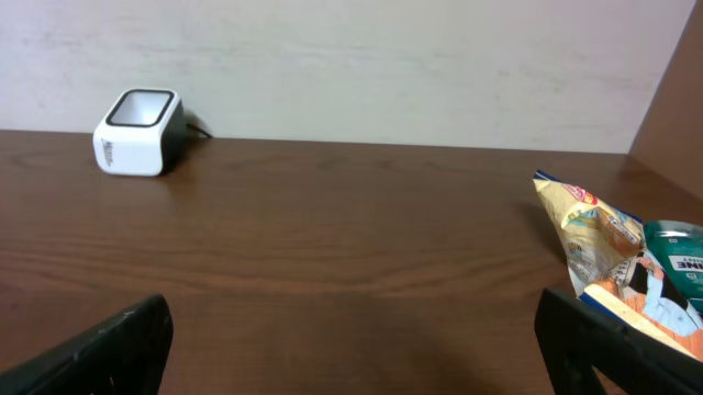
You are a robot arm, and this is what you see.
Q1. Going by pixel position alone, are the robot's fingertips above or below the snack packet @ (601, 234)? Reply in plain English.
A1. The robot's fingertips appear below the snack packet @ (601, 234) in the picture.

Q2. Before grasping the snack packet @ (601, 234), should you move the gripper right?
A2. yes

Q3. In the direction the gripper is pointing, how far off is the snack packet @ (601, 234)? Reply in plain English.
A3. The snack packet @ (601, 234) lies ahead of the gripper tips, along the gripper axis, by 20.7 cm.

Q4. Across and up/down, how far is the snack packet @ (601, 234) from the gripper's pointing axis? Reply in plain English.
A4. To center the snack packet @ (601, 234) on the tool axis, the gripper moves 22.8 cm right and 9.3 cm down.

